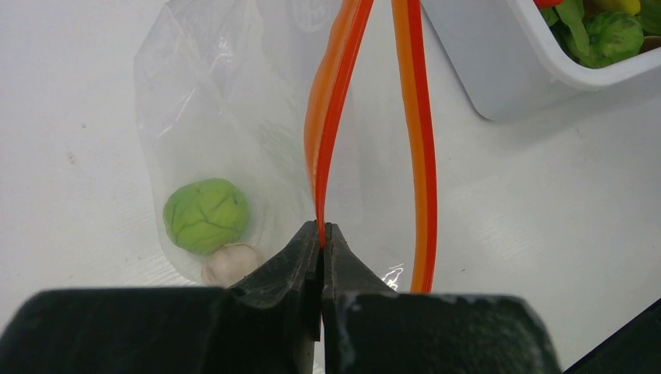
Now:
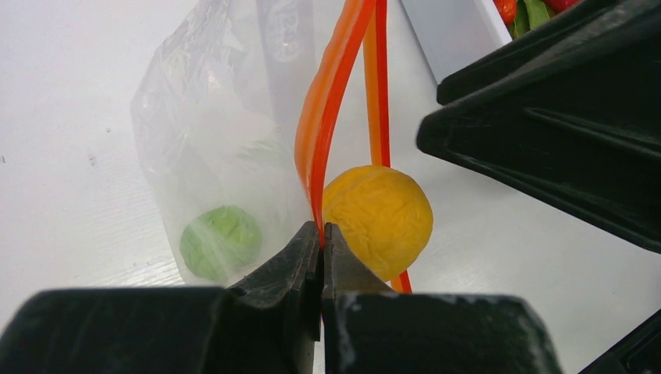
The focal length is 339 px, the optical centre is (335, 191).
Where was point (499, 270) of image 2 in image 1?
[516, 233]
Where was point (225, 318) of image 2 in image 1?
on the gripper
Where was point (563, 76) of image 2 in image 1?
moved
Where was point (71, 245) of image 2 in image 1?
[62, 246]
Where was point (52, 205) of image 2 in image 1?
[38, 207]
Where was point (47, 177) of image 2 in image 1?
[29, 180]
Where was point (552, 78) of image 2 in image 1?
moved
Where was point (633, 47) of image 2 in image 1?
out of view
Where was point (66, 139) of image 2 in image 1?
[43, 139]
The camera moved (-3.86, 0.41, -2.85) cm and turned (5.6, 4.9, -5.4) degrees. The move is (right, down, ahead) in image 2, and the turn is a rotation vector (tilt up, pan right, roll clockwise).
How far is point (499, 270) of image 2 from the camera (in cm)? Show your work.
Match in image 1: (516, 233)
Lens distortion: small
Without the rotation = (516, 233) rotated by (-5.6, -4.9, 5.4) degrees = (477, 280)
Shift in x = 477 - 499 = -22 px
Pixels from centre = 477 - 335 = 142 px
Depth = (focal length * move right - pixels from centre * move ahead) / shift = (339 * (-3.86) - 142 * (-2.85)) / (-22) = (-1308.54 - (-404.7)) / (-22) = -903.84 / (-22) = 41.1 cm
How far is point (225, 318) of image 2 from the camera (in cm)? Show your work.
Match in image 1: it moves with the camera, so can't triangulate
Estimated depth: about 3.7 cm
